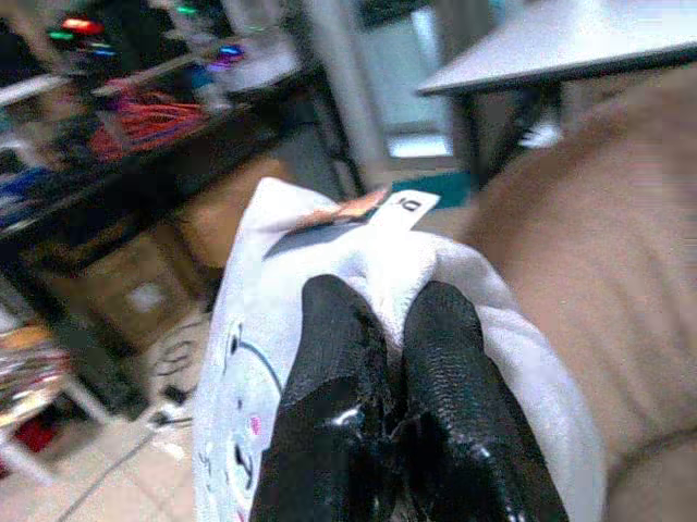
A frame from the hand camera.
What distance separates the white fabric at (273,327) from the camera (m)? 0.131 meters
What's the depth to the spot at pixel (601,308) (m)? 0.426 meters
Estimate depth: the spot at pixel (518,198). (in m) 0.463 meters
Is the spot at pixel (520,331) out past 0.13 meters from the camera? nope
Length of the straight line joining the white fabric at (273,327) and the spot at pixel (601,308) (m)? 0.397 meters
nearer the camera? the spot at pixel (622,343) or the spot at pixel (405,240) the spot at pixel (405,240)
